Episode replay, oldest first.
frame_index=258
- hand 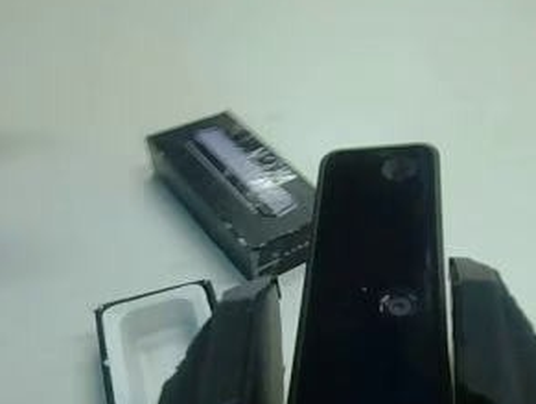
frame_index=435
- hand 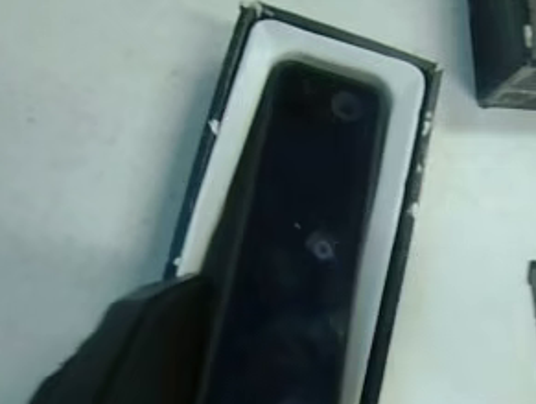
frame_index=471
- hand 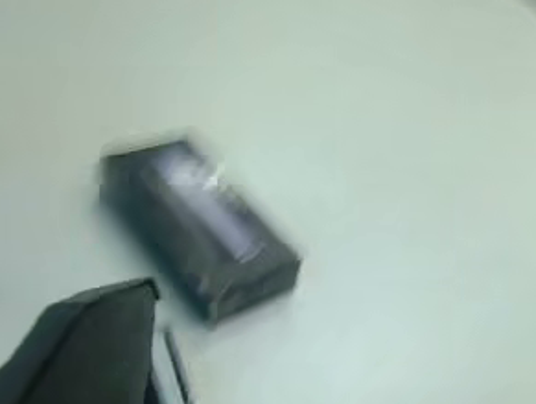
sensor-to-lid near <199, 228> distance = 29.2 cm
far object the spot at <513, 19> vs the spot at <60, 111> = the spot at <513, 19>
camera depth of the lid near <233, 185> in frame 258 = 30.2 cm
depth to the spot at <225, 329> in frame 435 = 11.9 cm
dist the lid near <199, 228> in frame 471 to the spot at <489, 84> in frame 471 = 37.4 cm
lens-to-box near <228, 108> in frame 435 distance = 13.2 cm
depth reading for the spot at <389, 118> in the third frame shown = 45.4 cm
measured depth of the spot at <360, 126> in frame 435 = 13.4 cm
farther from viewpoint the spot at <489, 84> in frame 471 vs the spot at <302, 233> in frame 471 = the spot at <489, 84> in frame 471
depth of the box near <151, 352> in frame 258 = 24.4 cm
